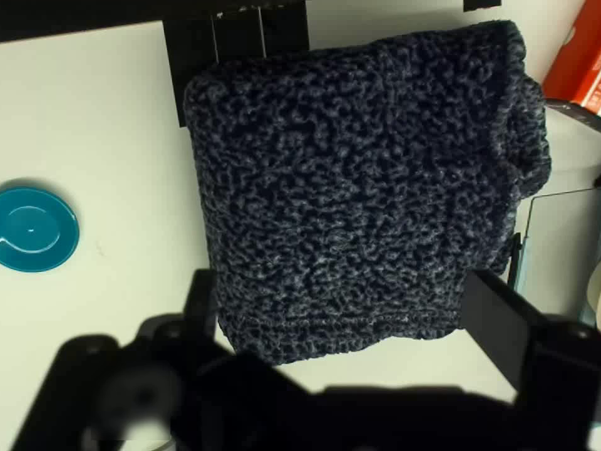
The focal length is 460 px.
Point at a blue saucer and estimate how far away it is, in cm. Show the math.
Pixel: (28, 230)
Opposite edges: (17, 271), (38, 187)
Apparent span = √((38 − 17)² + (271 − 187)²) = 87 px
Actual span ≈ 9.7 cm
Distance from the camera = focal length × actual span / apparent span = 460 × 9.7 / 87 = 51.3 cm
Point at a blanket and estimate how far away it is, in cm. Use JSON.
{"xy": [359, 188], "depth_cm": 40.3}
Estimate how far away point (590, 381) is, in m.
0.09
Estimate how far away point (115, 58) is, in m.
0.46
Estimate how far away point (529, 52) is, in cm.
56.3
